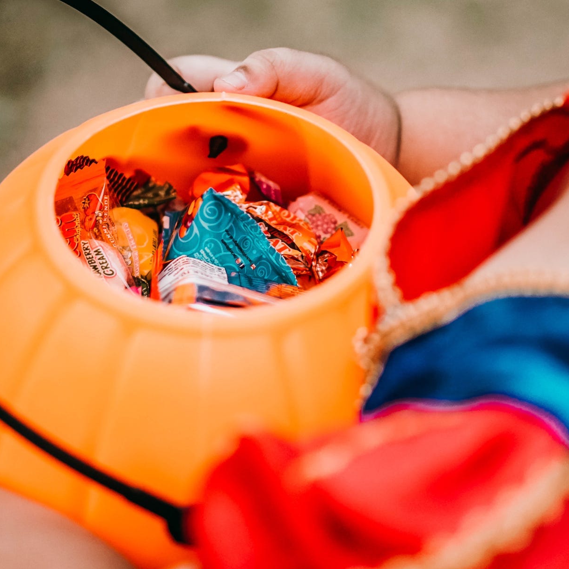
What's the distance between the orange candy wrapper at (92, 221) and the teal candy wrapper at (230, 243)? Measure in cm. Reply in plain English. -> From the orange candy wrapper at (92, 221) to the teal candy wrapper at (230, 243) it is 6.2 centimeters.
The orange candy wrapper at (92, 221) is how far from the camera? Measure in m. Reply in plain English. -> The orange candy wrapper at (92, 221) lies at roughly 0.379 meters from the camera.
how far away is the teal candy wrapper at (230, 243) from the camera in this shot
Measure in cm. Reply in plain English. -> Measured from the camera, the teal candy wrapper at (230, 243) is 37.8 centimeters away.
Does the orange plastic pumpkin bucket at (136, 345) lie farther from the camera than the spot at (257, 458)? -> yep
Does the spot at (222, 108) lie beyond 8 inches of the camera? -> yep
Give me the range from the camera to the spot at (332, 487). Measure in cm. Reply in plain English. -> From where the picture was taken, the spot at (332, 487) is about 22.5 centimeters away.
